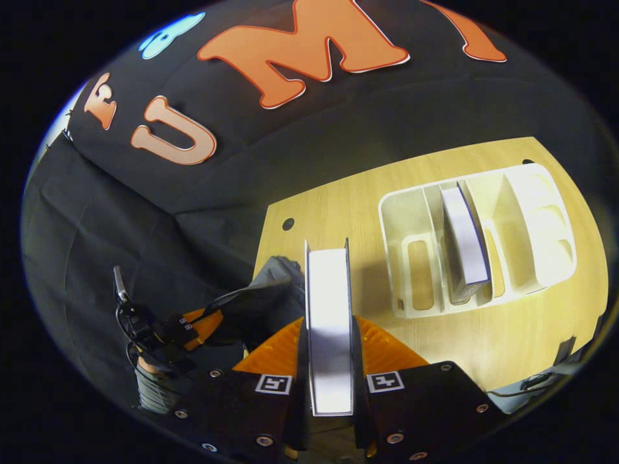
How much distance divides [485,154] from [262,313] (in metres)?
0.870

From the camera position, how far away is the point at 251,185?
29.92 inches

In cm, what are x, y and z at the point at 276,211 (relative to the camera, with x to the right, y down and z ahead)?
(-13.8, -10.0, 86.1)

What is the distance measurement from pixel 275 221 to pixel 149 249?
638 mm

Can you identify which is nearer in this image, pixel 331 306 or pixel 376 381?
pixel 376 381

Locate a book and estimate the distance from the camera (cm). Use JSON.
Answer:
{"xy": [327, 283], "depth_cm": 15.2}

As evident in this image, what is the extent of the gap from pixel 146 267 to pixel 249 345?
0.752 meters

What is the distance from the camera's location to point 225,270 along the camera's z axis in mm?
1068

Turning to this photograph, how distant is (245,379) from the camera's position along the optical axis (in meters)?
0.061

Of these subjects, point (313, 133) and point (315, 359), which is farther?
point (313, 133)

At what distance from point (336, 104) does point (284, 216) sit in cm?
52.0

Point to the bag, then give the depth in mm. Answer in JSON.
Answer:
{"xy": [276, 283], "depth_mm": 515}

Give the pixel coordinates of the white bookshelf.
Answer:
(534,212)

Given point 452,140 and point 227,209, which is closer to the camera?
point 452,140

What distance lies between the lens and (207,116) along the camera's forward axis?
0.425m

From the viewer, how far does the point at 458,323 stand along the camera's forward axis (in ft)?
0.975

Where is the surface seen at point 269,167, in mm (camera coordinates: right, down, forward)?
(-137, -247, 664)

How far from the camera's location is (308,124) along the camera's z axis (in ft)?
1.577

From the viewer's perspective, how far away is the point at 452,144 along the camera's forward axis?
47.3 centimetres

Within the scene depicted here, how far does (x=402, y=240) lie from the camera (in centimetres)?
45.0
